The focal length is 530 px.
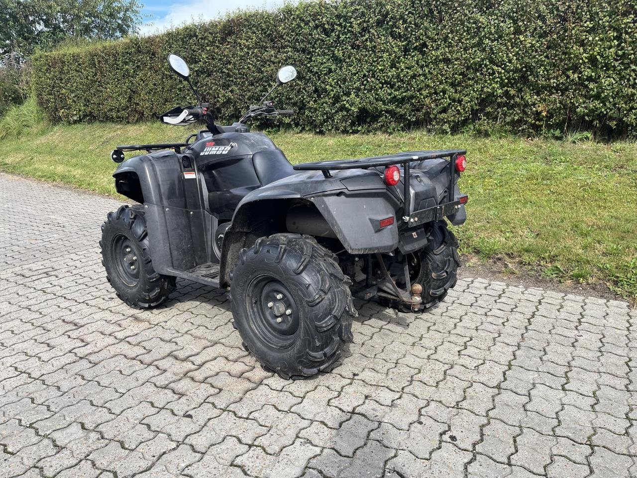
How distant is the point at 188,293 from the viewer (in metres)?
4.86

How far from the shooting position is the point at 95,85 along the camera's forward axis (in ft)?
53.4

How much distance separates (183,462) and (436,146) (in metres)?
7.47

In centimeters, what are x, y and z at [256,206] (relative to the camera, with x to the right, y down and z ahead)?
(-40, -21, 343)

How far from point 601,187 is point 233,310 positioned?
207 inches

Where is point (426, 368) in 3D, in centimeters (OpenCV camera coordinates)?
(69, 83, 337)

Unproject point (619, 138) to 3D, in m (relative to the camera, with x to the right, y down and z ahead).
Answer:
(4.58, -1.53, 8.01)

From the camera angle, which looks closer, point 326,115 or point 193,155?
point 193,155

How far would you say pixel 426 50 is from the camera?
9211mm

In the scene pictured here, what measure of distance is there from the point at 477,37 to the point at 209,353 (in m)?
7.21

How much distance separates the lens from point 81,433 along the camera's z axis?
110 inches

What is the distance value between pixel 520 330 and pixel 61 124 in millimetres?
17774

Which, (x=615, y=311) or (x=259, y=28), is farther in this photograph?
(x=259, y=28)

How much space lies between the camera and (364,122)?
420 inches

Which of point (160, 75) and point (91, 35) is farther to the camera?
point (91, 35)

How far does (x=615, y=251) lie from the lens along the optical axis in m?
4.93

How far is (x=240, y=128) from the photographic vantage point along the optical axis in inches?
168

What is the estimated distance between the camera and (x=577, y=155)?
7664 mm

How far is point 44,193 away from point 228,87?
475cm

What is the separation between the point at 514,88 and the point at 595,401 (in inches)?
261

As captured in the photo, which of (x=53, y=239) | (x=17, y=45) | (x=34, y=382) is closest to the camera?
(x=34, y=382)

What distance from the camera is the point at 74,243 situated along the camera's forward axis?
6.82m

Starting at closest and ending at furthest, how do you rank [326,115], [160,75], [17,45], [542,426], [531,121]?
[542,426] < [531,121] < [326,115] < [160,75] < [17,45]
